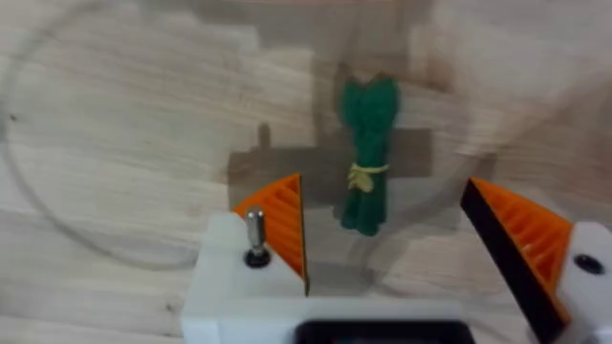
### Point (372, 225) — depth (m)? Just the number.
0.222

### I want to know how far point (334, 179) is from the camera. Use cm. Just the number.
23.4

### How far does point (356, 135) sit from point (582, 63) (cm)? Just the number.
15.6

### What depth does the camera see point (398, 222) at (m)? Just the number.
0.250

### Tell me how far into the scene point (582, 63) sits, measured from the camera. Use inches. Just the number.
8.8

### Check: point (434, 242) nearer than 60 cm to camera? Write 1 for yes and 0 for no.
1

